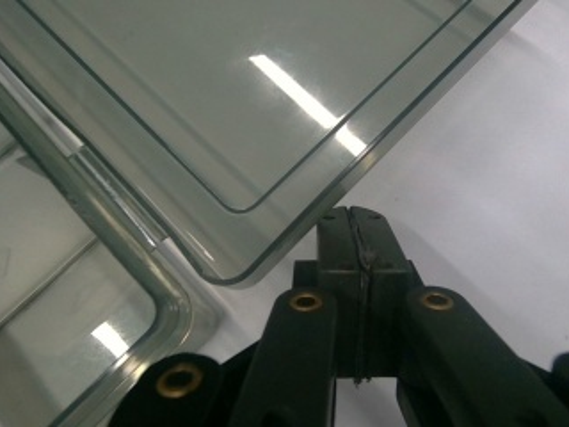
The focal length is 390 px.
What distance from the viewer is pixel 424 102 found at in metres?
0.124

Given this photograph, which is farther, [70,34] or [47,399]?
[70,34]

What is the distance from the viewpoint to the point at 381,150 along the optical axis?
0.121 meters

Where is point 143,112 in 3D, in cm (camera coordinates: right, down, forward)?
(-4.7, -3.4, 13.4)

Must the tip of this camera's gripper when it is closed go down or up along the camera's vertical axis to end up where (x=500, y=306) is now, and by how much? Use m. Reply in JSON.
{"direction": "down", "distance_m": 0.020}

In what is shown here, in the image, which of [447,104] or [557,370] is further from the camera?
[447,104]

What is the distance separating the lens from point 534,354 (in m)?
0.098

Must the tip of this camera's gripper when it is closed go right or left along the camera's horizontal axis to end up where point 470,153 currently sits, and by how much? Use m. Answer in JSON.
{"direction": "right", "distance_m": 0.041}

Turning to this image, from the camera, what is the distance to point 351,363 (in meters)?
0.078

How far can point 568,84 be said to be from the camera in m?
0.120

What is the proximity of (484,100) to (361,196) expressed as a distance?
0.054 metres

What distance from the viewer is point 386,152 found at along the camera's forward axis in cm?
12.1

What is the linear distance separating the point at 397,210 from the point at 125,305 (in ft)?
0.276

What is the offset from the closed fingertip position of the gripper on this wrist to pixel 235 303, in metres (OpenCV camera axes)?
(-0.032, 0.019, 0.001)

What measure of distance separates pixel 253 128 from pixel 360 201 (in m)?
0.044

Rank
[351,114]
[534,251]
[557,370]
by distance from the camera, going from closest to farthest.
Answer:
[557,370]
[534,251]
[351,114]

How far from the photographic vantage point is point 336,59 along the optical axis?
0.438 feet

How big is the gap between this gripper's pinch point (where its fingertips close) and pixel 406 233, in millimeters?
18

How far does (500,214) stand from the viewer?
0.363 ft

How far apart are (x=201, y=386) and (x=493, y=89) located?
125mm

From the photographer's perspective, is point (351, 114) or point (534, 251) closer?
point (534, 251)

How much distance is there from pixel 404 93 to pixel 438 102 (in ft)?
0.038

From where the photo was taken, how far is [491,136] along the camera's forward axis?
118mm

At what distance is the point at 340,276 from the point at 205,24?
11.6 cm

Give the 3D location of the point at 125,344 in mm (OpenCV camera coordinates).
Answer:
(-39, 32, 99)

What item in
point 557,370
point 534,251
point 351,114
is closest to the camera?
point 557,370

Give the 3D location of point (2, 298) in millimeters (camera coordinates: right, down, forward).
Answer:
(-83, 25, 121)
